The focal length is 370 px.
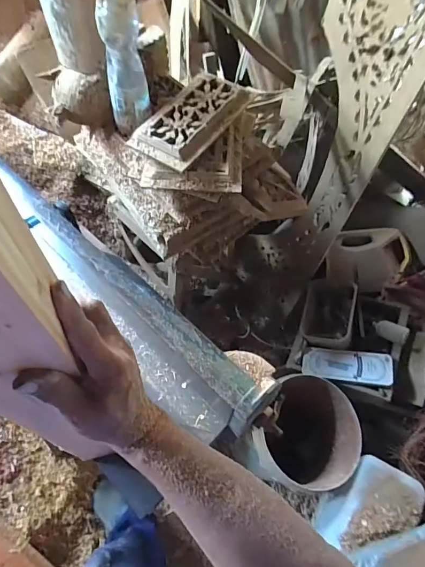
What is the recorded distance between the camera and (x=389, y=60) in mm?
879

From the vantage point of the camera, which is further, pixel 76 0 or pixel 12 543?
pixel 12 543

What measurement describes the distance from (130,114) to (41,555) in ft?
3.887

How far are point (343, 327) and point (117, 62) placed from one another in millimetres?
948

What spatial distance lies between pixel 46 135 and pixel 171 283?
814 millimetres

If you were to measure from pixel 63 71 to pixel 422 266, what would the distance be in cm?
141.6

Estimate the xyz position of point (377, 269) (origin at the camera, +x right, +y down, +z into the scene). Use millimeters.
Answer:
(623, -53, 1395)

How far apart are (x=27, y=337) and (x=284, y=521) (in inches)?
10.61

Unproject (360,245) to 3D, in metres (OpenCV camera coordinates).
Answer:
(0.608, -0.157, 1.515)

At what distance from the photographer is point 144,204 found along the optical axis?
0.927 m

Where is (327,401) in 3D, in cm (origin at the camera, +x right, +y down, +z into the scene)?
(36.8, 37.6, 117.4)

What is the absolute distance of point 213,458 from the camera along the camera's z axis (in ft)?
1.122

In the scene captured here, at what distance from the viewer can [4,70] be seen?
1556 mm

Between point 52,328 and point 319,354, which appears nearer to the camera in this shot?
point 52,328

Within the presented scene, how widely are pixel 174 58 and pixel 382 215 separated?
42.47 inches

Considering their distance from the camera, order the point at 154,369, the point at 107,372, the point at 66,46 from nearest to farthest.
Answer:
the point at 107,372 < the point at 154,369 < the point at 66,46

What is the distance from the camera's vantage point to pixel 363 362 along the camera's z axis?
115.6cm

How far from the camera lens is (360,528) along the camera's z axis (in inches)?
36.67

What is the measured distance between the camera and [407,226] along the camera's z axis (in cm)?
152.8

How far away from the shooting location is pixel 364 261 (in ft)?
4.671

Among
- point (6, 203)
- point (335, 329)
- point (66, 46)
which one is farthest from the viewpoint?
point (335, 329)

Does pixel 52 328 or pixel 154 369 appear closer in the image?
pixel 52 328

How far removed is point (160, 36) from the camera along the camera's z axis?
0.939m
